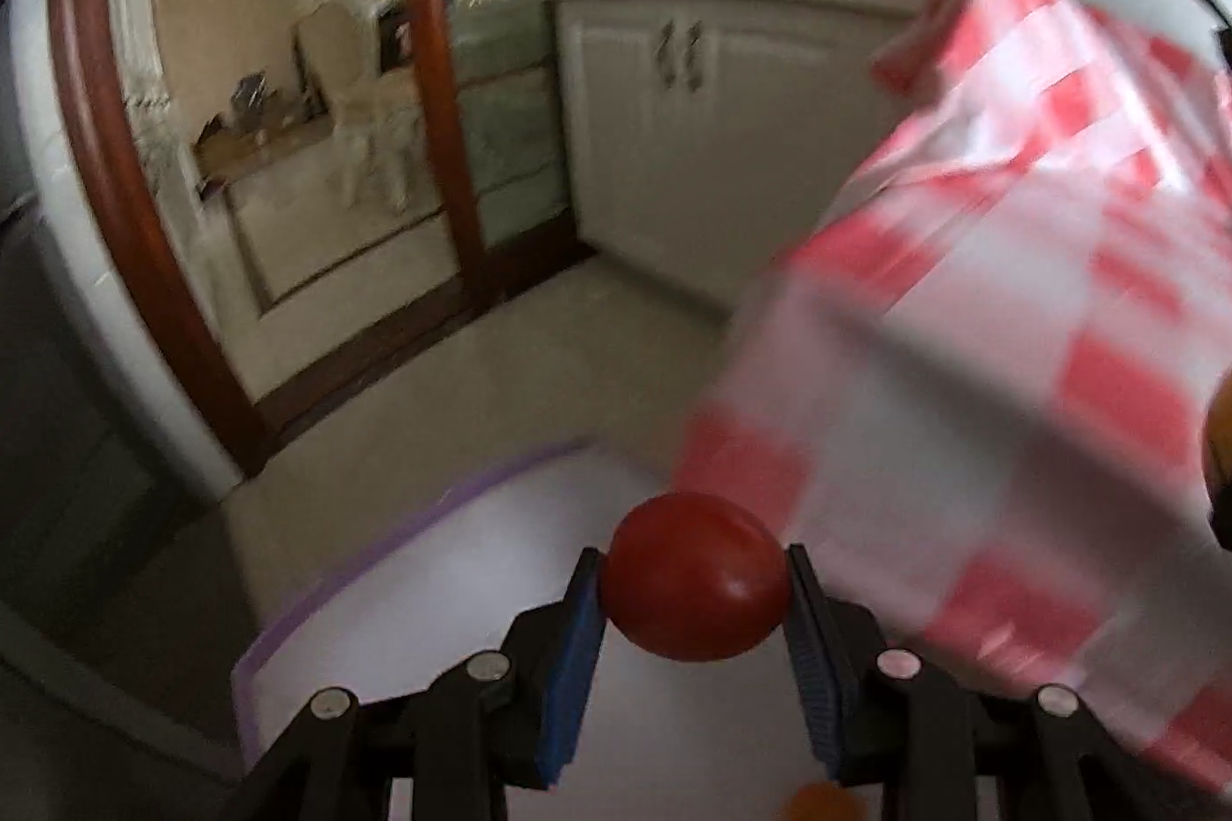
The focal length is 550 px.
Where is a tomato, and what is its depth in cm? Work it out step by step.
Pixel: (696, 583)
Endpoints: (600, 577), (788, 577)
Apparent size = 788 - 600 = 188 px
Actual size ≈ 4.0 cm
Distance from the camera = focal length · actual size / apparent size = 550 · 4.0 / 188 = 11.7 cm
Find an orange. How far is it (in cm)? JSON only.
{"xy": [823, 815], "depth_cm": 24.0}
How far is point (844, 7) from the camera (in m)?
0.58
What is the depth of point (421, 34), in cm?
86.0
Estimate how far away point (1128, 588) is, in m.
0.13
